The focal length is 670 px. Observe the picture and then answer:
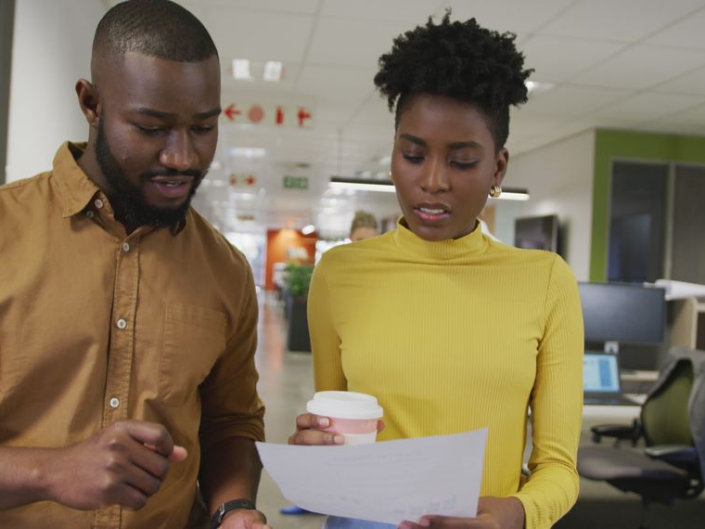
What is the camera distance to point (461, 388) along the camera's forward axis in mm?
1083

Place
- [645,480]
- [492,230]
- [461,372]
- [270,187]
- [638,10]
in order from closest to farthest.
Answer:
[461,372] < [645,480] < [638,10] < [492,230] < [270,187]

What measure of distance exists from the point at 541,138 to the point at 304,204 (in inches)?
441

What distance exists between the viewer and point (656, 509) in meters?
4.24

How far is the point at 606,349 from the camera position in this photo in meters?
4.28

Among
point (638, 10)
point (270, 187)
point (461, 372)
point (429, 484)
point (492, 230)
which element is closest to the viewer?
point (429, 484)

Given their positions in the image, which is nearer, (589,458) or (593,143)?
(589,458)

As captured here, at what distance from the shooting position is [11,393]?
3.22 ft

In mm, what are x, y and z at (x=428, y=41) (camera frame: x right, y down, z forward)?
(129, -381, 1144)

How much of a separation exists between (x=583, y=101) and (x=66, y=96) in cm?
450

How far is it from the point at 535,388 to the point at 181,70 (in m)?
0.77

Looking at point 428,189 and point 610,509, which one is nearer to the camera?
point 428,189

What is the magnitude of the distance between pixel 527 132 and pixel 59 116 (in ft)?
18.1

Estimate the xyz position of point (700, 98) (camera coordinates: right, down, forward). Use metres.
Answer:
(3.09, -1.47, 5.94)

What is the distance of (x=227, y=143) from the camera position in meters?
9.43

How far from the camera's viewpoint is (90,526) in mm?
1012

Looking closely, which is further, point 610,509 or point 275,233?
point 275,233

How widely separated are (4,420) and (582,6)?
3909 mm

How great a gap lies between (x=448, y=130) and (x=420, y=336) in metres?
0.34

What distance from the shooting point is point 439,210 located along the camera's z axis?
44.3 inches

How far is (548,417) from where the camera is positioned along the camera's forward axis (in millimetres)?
1099

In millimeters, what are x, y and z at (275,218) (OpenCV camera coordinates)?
(-2955, -1753, 25587)

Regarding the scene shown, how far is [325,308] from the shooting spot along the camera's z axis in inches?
46.8
